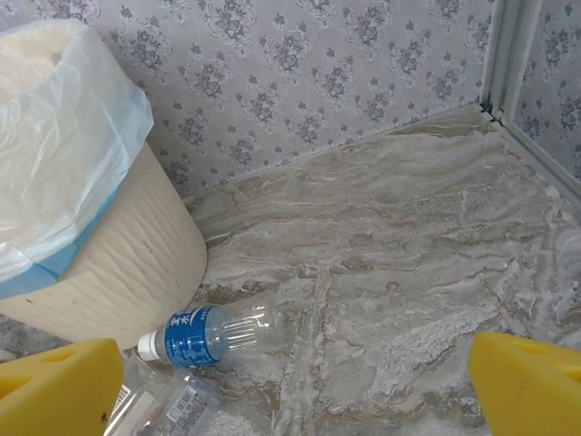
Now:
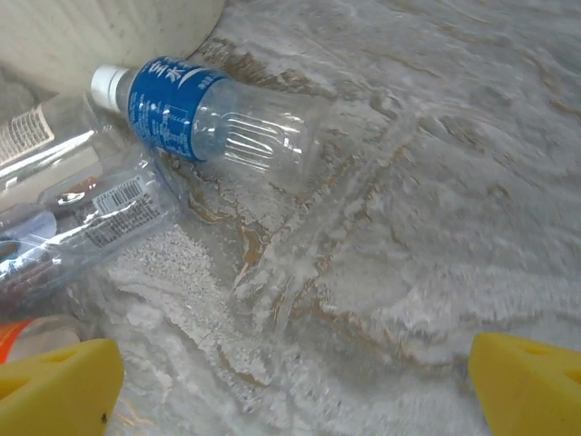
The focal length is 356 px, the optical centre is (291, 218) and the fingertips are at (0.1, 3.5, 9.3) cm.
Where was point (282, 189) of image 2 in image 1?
[272, 351]
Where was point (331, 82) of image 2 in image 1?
[272, 276]
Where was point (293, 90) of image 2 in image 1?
[253, 292]
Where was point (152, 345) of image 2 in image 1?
out of view
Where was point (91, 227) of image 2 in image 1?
[171, 433]
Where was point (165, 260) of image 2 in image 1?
out of view
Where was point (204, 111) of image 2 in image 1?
[209, 330]
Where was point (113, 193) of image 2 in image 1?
[177, 404]
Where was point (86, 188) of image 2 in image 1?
[155, 415]
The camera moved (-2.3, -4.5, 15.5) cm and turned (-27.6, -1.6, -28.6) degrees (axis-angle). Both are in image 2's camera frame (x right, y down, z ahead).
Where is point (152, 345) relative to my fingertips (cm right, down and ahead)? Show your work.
Same point in image 1: out of view, so can't triangulate
Depth ≈ 23.1 cm
Right of the camera ≈ -9.2 cm
Down from the camera ≈ 8.3 cm
From the fingertips = (right, down, depth) − fingertips = (-9.2, 8.3, 23.1) − (0.1, 3.5, 9.3) = (-9.3, 4.8, 13.8) cm
Between the fingers? no
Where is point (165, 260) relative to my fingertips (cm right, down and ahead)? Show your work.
Same point in image 1: out of view, so can't triangulate
Depth ≈ 24.7 cm
Right of the camera = (x − centre x) × depth ÷ focal length = (165 − 291) × 24.7 ÷ 356 = -8.7 cm
Down from the camera = (y − centre y) × depth ÷ focal length = (260 − 218) × 24.7 ÷ 356 = 2.9 cm
From the fingertips = (right, down, depth) − fingertips = (-8.7, 2.9, 24.7) − (0.1, 3.5, 9.3) = (-8.8, -0.6, 15.4) cm
Between the fingers? no
